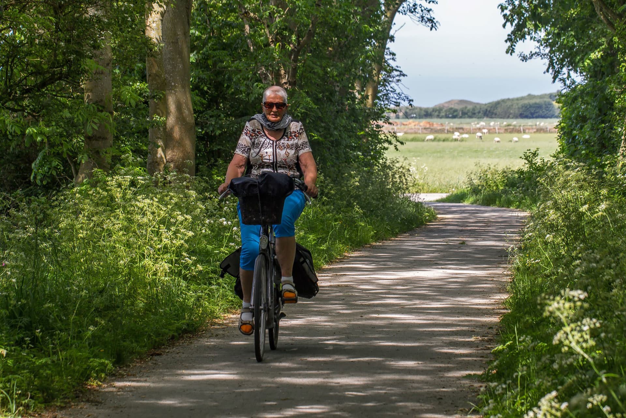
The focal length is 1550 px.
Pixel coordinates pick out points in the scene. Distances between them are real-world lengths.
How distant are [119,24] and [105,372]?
38.5 ft

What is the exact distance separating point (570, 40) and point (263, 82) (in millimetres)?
17068

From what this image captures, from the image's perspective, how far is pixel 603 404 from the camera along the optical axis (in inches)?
267

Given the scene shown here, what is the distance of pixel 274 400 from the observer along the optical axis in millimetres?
9547

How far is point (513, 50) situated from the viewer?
5878 centimetres

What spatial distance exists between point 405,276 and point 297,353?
8961 mm

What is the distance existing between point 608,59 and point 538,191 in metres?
14.9

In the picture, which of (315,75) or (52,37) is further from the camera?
(315,75)

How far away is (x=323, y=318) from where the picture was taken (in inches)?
602

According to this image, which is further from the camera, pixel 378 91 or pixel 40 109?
pixel 378 91

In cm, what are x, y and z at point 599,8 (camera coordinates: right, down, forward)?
(583, -408, 3159)

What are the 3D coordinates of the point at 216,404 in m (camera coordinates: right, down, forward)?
(-0.59, 1.19, 9.45)

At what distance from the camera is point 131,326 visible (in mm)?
12844

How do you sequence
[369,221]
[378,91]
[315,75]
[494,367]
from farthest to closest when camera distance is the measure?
[378,91] > [315,75] > [369,221] > [494,367]

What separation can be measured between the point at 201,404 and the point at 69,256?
6211mm

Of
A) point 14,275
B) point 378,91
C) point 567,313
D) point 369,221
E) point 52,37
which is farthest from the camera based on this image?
point 378,91

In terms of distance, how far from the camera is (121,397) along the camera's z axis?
32.4ft

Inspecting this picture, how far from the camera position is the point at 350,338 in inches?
525

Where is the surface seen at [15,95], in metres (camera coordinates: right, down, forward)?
(-3.66, -1.39, 19.08)

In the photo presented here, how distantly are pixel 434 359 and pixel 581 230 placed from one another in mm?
3873

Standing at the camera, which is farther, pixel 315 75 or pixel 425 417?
pixel 315 75

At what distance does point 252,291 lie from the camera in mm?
11687

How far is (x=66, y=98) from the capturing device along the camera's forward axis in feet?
71.6
